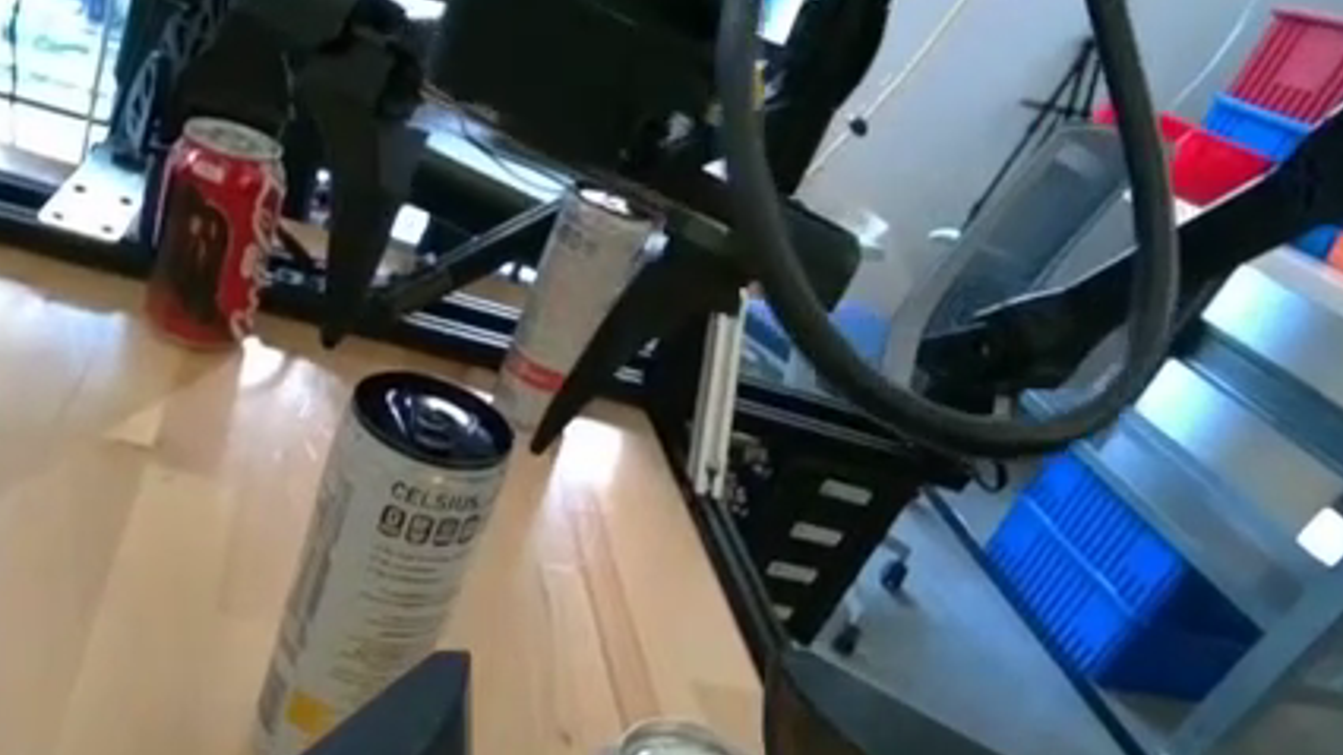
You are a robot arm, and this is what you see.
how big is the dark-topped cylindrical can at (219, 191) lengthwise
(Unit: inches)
It measures roughly 5.1 inches.

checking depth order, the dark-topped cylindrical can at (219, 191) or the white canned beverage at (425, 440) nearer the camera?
The white canned beverage is closer to the camera.

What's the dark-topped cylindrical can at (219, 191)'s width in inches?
Something like 2.4 inches.

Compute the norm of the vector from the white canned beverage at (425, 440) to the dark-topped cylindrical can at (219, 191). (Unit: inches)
~13.0 inches

